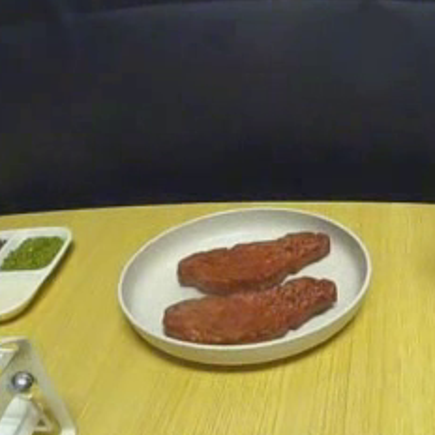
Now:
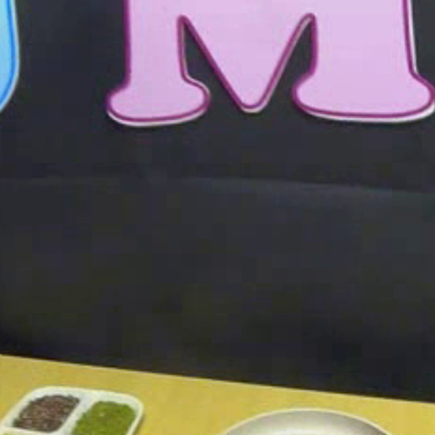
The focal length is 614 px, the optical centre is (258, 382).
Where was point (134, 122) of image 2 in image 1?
out of view
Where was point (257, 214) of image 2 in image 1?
[175, 39]
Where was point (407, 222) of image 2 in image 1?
[334, 30]
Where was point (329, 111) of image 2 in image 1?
out of view
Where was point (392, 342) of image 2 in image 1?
[337, 159]
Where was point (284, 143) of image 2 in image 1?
out of view
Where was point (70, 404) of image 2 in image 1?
out of view
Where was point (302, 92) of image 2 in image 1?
out of view
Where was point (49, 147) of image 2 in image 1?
out of view
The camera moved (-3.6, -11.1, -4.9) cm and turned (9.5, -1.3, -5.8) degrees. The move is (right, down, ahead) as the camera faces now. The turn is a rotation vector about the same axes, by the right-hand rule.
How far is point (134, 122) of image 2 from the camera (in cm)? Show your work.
Match in image 1: out of view, so can't triangulate
Estimated depth ≈ 61.8 cm
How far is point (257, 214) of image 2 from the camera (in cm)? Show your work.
Match in image 1: (175, 39)
Lens distortion: too large to triangulate
Estimated depth ≈ 66.7 cm
